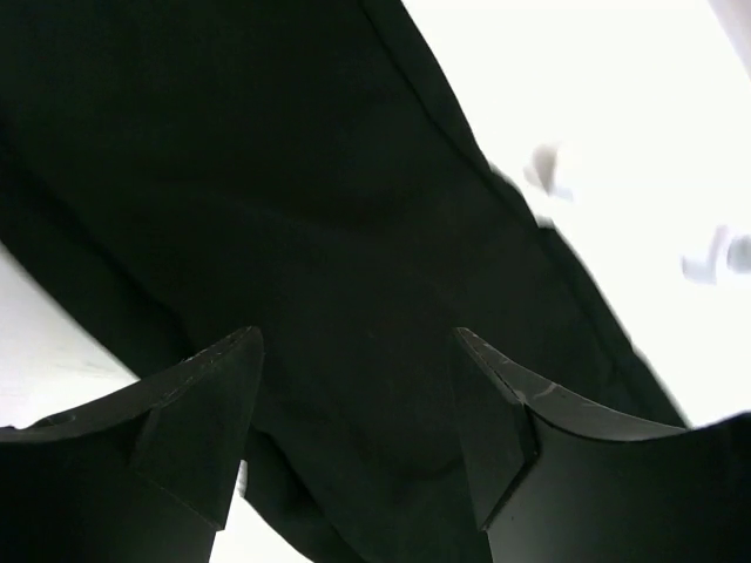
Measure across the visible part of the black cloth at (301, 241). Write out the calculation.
True size ≈ 23.7 cm
Edge pixels: (125, 363), (468, 127)
Size in the image = √((468 − 125)² + (363 − 127)²) = 416 px
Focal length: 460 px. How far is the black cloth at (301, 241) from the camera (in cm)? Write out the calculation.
Distance from the camera = focal length × true size ÷ size in the image = 460 × 23.7 ÷ 416 = 26.2 cm
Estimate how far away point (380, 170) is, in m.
0.266
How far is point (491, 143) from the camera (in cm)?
30.3
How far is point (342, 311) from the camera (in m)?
0.266
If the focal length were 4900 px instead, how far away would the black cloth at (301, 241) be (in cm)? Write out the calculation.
Distance from the camera = focal length × true size ÷ size in the image = 4900 × 23.7 ÷ 416 = 279.2 cm
